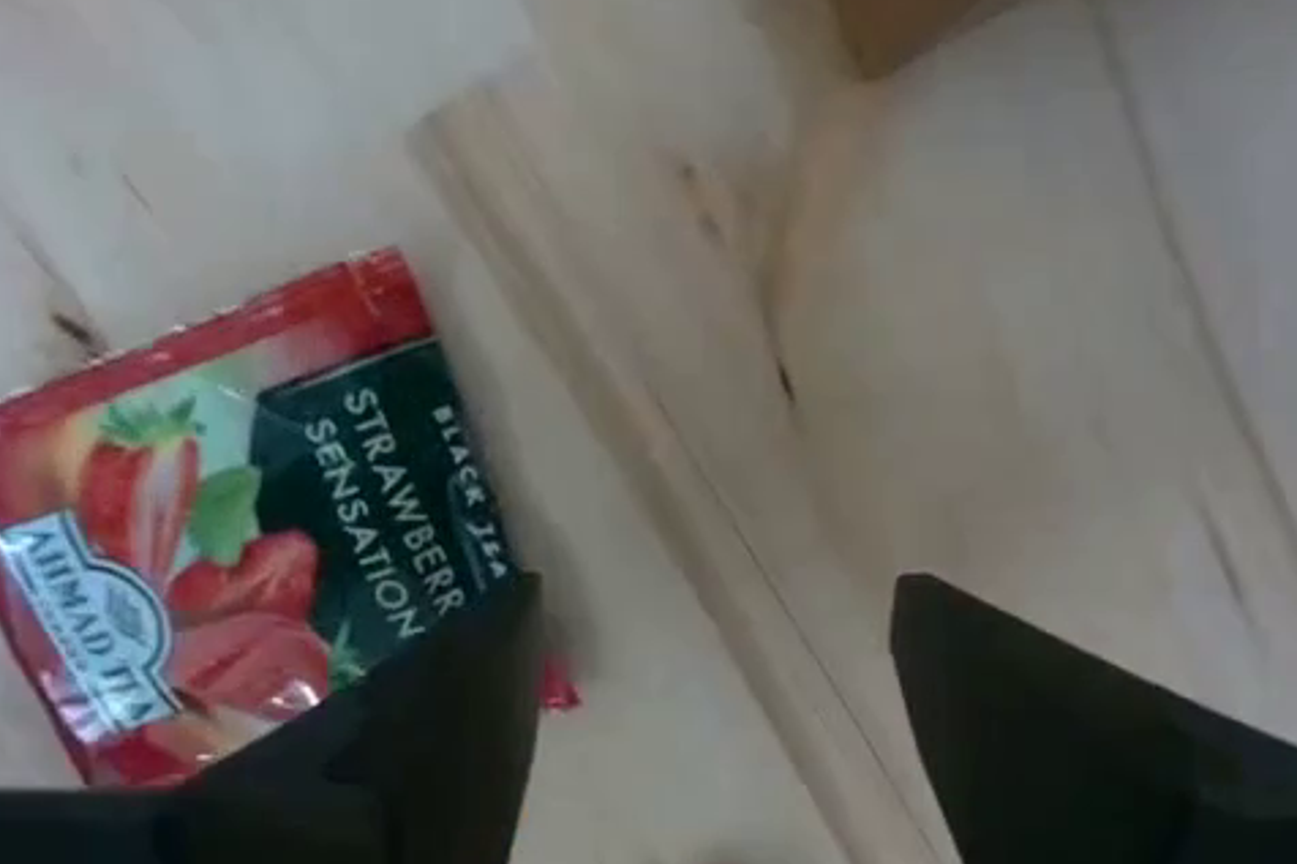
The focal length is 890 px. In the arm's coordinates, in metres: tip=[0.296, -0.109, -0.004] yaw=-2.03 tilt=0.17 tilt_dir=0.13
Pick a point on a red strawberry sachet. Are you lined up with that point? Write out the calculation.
Red strawberry sachet: at (216, 505)
Going straight down, the gripper lands at: (721, 573)
Gap right in the picture ≈ -0.065 m
Gap up in the picture ≈ 0.010 m
Picture right, in the arm's axes = (cos(yaw), sin(yaw)) = (cos(-2.03), sin(-2.03)) = (-0.443, -0.896)
Picture up, in the arm's axes = (-sin(yaw), cos(yaw)) = (0.896, -0.443)
Move = gap right * picture right + gap up * picture up = -0.065 * (-0.443, -0.896) + 0.010 * (0.896, -0.443) = (0.038, 0.054) m
Target = tip + move = (0.296, -0.109) + (0.038, 0.054) = (0.334, -0.055) m
Length of the move = sqrt(0.038^2 + 0.054^2) = 0.066 m
Lined up (within 0.02 m)? 0.066 >= 0.02, so no
